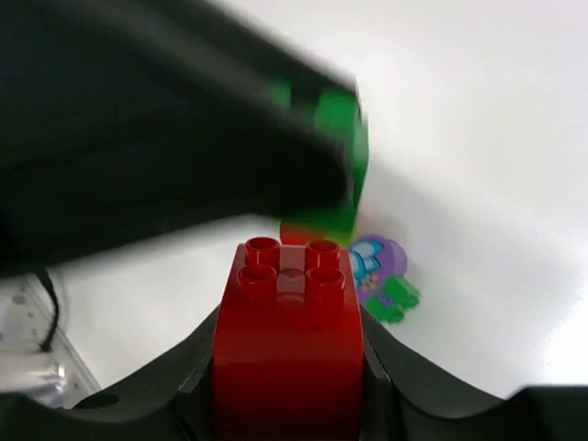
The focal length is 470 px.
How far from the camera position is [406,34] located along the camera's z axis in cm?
39.4

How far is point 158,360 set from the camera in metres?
0.094

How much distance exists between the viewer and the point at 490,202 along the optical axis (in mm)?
340

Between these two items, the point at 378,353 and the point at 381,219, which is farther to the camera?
the point at 381,219

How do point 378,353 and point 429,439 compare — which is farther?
point 378,353

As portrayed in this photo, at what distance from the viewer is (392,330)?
1.174 feet

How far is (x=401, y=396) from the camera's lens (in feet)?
0.237

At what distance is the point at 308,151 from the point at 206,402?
0.167ft

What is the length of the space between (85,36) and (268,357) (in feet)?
0.222

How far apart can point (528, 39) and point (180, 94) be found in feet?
1.137

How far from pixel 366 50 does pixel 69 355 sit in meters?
0.455

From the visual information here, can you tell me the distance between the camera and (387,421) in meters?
0.075

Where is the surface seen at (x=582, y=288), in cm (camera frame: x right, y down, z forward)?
(19.1, 4.5, 30.2)

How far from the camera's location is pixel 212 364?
95 millimetres

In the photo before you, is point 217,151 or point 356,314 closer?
point 217,151

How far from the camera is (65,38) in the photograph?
7.6cm

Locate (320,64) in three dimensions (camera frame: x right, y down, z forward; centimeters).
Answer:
(2.4, -14.1, 42.9)

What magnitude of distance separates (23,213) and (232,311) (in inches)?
1.83

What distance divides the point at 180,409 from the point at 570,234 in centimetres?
31.7

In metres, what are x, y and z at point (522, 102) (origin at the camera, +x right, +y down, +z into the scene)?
(0.166, -0.086, 0.340)

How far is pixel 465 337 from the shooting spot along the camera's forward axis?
1.089ft

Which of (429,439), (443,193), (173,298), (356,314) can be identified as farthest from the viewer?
(173,298)

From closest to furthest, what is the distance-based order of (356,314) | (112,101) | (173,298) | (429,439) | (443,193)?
(429,439) → (112,101) → (356,314) → (443,193) → (173,298)
